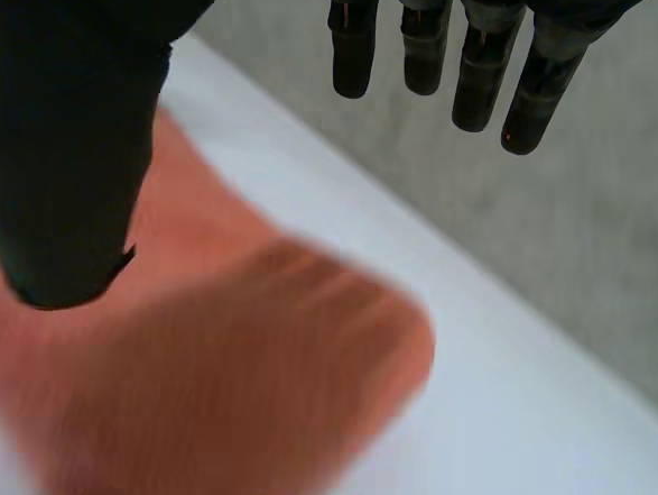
Question: Find the distance between pixel column 362, row 254 and the camera.
Answer: Approximately 42.0 cm.

Question: From the camera, how far is pixel column 346, row 102?
Answer: I'd say 67.8 cm.

Question: How far would I have to move to get from pixel column 362, row 254 to pixel column 346, row 102 in a straight line?
Answer: About 34.4 cm.

